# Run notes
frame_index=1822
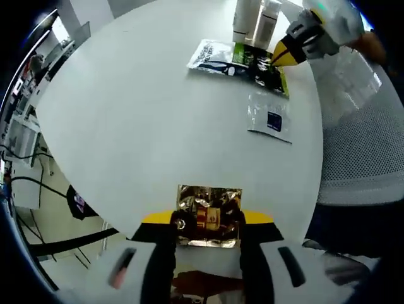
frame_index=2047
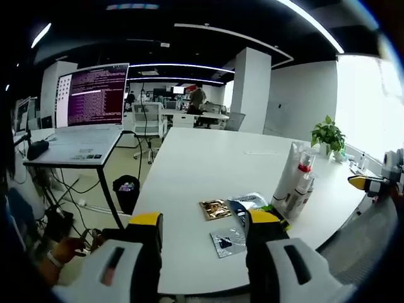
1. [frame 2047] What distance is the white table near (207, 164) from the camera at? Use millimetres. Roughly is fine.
536mm
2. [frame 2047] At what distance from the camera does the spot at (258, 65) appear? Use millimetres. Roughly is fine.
2605mm
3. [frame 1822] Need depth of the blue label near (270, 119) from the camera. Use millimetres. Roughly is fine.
149mm
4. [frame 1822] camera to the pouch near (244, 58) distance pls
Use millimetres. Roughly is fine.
176mm
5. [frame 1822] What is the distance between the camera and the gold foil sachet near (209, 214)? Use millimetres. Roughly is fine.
118mm
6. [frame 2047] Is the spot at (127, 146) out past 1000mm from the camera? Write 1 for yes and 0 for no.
1
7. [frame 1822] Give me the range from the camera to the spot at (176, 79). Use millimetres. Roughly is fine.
168mm
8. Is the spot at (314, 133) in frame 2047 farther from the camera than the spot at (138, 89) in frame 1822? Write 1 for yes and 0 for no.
1
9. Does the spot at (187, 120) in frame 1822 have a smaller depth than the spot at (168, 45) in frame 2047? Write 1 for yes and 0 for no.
1
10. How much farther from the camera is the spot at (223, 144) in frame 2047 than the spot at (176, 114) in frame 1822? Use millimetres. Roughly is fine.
654mm
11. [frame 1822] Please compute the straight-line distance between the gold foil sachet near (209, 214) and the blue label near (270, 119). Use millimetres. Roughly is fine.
130mm
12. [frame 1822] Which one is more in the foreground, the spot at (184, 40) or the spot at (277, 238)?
the spot at (277, 238)
